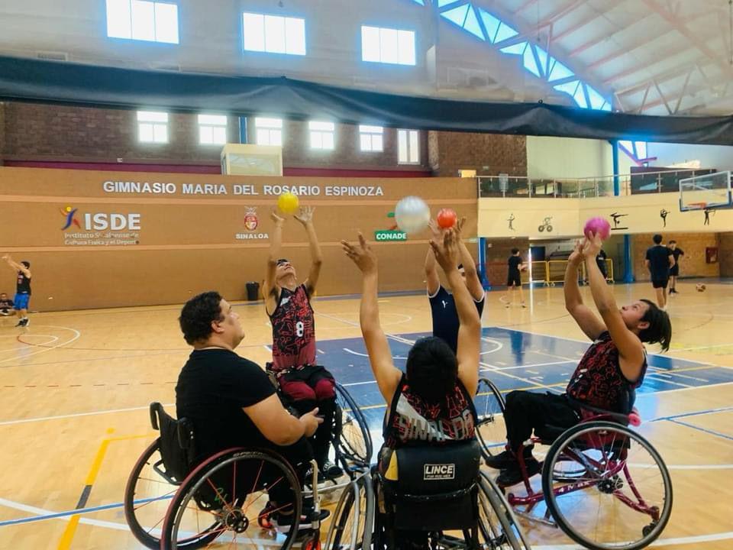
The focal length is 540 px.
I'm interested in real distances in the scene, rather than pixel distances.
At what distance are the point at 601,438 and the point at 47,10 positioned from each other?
3.03 m

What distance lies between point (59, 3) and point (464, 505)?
7.73 feet

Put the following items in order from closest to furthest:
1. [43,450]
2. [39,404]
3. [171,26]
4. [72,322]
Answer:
[171,26]
[43,450]
[39,404]
[72,322]

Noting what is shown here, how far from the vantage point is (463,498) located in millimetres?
1796

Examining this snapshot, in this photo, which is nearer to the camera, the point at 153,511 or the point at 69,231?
the point at 153,511

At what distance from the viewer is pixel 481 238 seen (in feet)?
64.5

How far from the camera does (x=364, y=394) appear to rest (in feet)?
17.9

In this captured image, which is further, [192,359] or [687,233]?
[687,233]

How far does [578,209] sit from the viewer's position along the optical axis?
65.4 feet

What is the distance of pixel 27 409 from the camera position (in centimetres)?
537

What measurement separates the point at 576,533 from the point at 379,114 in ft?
6.91

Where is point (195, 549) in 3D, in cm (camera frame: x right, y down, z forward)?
(-78, 125, 246)

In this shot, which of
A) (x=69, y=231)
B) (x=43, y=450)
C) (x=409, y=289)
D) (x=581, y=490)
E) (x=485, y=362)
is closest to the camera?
(x=581, y=490)

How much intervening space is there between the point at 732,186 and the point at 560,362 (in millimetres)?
10071

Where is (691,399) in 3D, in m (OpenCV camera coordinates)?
(2.98, 1.15, 4.97)

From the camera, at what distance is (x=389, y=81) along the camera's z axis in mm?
2516

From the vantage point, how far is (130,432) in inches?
178

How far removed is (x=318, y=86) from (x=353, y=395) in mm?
3674

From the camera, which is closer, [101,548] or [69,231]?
[101,548]

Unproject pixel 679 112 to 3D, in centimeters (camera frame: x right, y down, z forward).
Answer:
(178, -92, 308)

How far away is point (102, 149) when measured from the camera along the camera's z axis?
18375 mm

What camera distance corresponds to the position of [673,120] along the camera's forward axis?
305 centimetres

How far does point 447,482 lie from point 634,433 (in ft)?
3.91
